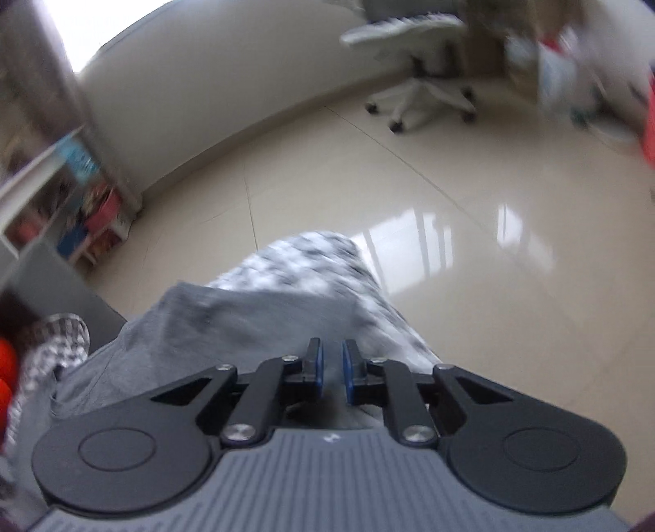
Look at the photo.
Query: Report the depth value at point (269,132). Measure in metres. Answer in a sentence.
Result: Point (269,132) appears at a camera distance of 1.76 m.
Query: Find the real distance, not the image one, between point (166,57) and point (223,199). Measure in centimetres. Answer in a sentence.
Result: The Euclidean distance from point (166,57) to point (223,199) measures 104 cm.
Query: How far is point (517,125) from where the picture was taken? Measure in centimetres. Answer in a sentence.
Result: Seen from the camera, point (517,125) lies at a depth of 102 cm.
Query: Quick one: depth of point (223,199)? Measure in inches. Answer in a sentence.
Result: The distance from the camera to point (223,199) is 54 in.
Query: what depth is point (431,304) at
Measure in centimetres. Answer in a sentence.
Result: Point (431,304) appears at a camera distance of 67 cm.
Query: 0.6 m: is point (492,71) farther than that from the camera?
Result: Yes.
